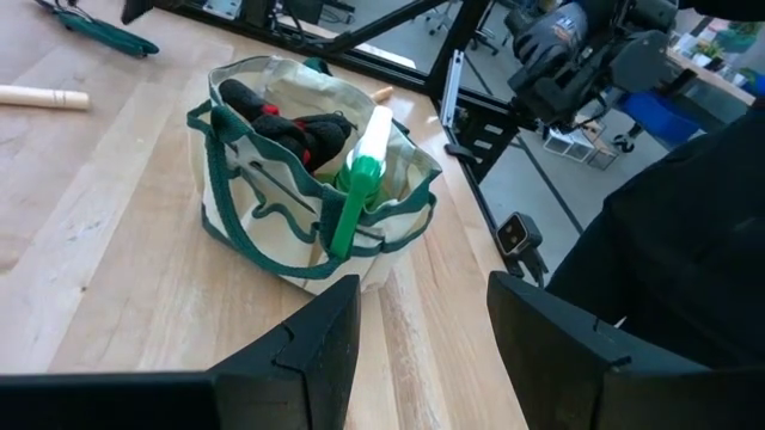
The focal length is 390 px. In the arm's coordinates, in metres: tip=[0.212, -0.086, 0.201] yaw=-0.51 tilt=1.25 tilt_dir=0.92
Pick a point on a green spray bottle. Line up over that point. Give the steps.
Green spray bottle: at (360, 177)
Where the gripper would land: below the image
Error right in the image ≈ -0.010 m
Error up in the image ≈ 0.099 m
Image right, in the arm's axes = (cos(yaw), sin(yaw)) = (cos(-0.51), sin(-0.51)) = (0.873, -0.488)
Image up, in the arm's axes = (-sin(yaw), cos(yaw)) = (0.488, 0.873)
Move = error right × image right + error up × image up = -0.010 × (0.873, -0.488) + 0.099 × (0.488, 0.873) = (0.040, 0.091) m
Goal = tip + move = (0.212, -0.086) + (0.040, 0.091) = (0.252, 0.005) m
Distance to move = √(0.040² + 0.091²) = 0.099 m
Lined up before the move (within 0.02 m)? 0.099 ≥ 0.02, so no
